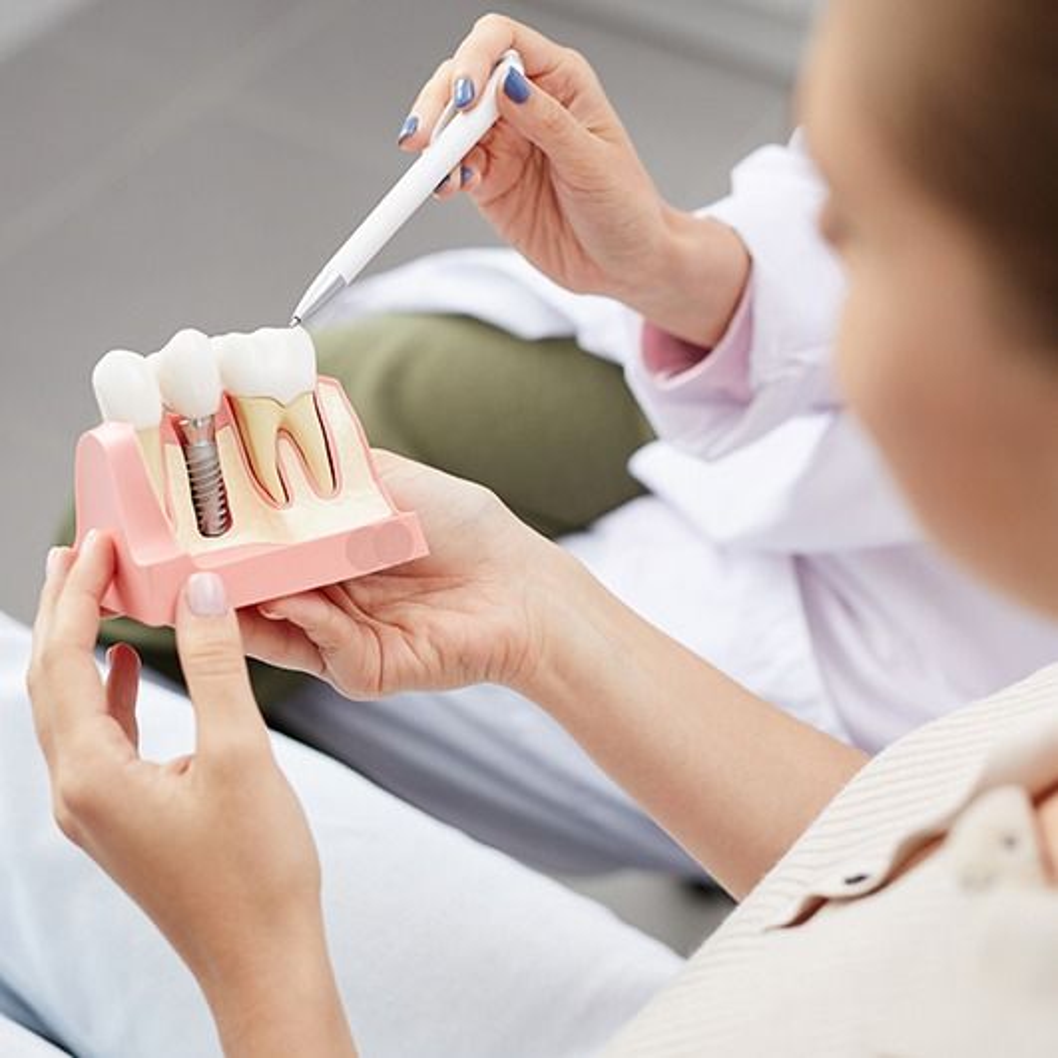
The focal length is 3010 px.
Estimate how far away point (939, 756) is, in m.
1.002
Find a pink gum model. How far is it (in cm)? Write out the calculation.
Pixel: (240, 564)
Opposite edges: (80, 517), (419, 556)
Size in the image = √((419 − 80)² + (556 − 517)²) = 341 px
True size ≈ 11.5 cm
Depth = focal length × true size / size in the image = 3010 × 11.5 / 341 = 101.5 cm
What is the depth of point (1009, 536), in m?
0.790
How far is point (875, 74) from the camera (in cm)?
76.3
